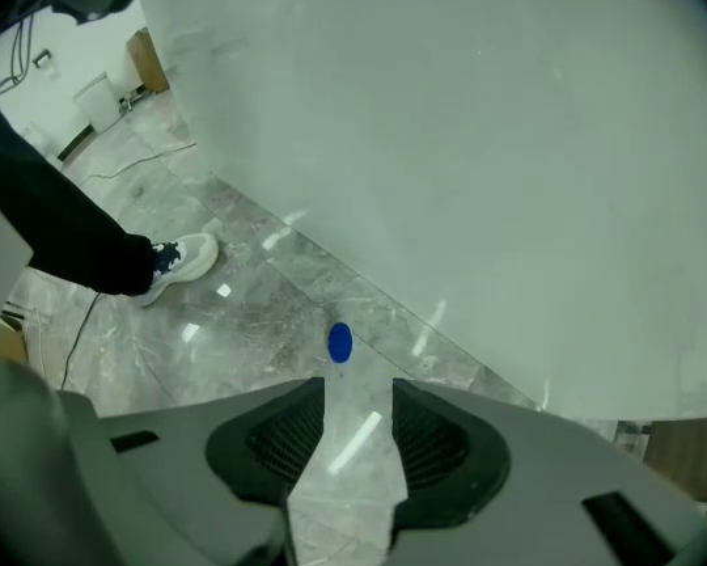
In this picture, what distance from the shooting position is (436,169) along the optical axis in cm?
15.6

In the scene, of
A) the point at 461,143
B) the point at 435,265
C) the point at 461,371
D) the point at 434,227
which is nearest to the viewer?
the point at 461,143

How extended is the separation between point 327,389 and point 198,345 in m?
0.31

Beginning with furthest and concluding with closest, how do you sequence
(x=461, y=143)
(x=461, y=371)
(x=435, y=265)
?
(x=461, y=371), (x=435, y=265), (x=461, y=143)

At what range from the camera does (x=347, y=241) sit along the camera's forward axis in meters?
0.37

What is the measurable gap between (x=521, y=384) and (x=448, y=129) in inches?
21.54

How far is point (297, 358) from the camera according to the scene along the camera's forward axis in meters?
0.40

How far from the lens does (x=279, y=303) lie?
1.419 feet

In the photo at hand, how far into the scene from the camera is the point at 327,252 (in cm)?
47.3

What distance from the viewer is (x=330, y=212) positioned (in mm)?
326

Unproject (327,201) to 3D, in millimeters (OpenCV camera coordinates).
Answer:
(-41, -130, 301)

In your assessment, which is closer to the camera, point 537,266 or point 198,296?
point 537,266

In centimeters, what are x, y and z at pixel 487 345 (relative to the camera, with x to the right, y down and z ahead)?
(26.0, 12.1, 33.1)

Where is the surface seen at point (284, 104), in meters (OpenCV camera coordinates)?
(-0.085, -0.217, 0.185)

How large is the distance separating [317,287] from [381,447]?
381 millimetres

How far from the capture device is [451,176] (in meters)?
0.15

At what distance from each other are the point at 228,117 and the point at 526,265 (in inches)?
19.59

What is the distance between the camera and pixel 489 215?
15.5 cm

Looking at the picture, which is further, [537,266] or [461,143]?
[537,266]

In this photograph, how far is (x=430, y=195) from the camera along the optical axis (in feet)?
0.60

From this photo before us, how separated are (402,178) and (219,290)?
461 millimetres

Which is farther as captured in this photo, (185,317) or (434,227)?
(185,317)

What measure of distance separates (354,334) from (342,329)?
0.114 feet
